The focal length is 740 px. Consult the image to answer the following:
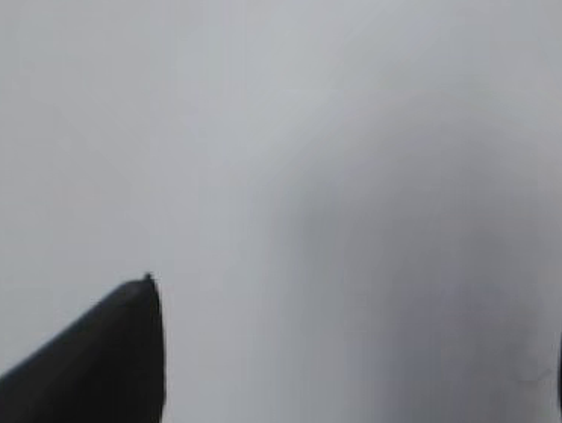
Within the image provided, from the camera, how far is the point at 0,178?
35.6 cm

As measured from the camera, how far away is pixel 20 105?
1.153ft

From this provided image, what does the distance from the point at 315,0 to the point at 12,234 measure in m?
0.175

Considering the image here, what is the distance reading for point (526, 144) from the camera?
1.086 ft

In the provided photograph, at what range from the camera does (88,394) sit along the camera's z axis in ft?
0.315

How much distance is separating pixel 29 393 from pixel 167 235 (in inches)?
10.36

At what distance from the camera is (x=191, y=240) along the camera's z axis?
35.0 cm

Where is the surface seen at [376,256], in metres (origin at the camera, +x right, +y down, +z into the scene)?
(0.044, 0.021, 0.343)

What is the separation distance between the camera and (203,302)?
13.88 inches

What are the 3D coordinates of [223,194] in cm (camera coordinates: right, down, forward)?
(-2.6, -0.8, 34.7)

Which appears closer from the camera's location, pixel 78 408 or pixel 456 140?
pixel 78 408

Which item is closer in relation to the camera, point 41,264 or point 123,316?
point 123,316

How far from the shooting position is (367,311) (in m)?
0.346

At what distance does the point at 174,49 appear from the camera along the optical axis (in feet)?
1.123

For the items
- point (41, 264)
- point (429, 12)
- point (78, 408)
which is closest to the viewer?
point (78, 408)

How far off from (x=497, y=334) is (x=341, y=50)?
0.485 feet

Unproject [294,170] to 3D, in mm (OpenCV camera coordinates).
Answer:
(6, -19, 342)

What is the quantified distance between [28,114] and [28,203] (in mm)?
41

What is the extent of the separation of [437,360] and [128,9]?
0.214 metres

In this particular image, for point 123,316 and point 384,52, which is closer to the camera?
point 123,316

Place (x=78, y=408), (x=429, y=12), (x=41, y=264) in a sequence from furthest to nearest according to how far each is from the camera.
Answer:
(x=41, y=264), (x=429, y=12), (x=78, y=408)

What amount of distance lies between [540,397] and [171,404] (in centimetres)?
16.8

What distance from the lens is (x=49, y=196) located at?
355 millimetres
